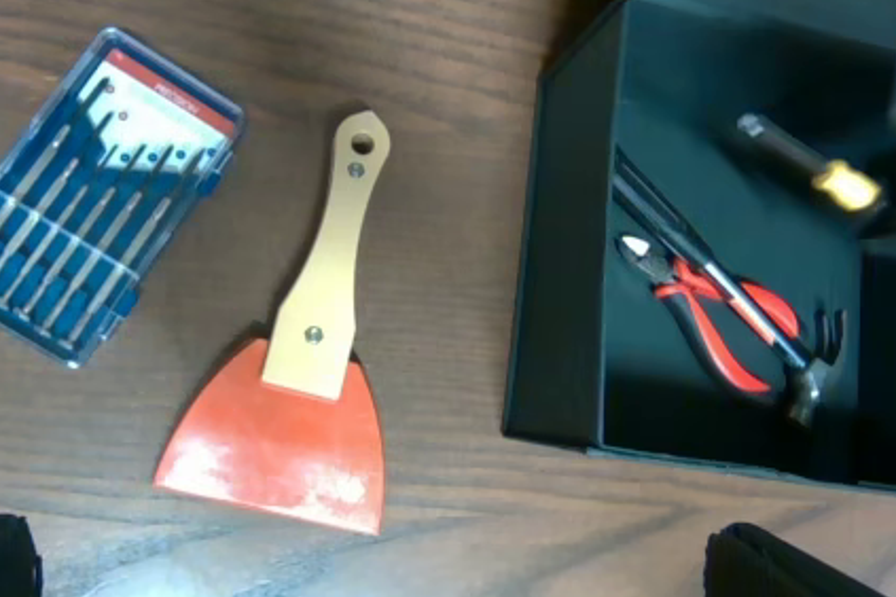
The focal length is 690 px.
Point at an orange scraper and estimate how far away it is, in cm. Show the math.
Position in the image: (276, 441)
Endpoints: (265, 511), (354, 115)
Size in the image = √((354 - 265)² + (511 - 115)²) = 406 px
Actual size ≈ 17.6 cm
Distance from the camera = focal length · actual size / size in the image = 690 · 17.6 / 406 = 29.9 cm
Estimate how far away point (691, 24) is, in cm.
28.1
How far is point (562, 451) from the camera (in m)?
0.324
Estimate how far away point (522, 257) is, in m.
0.329
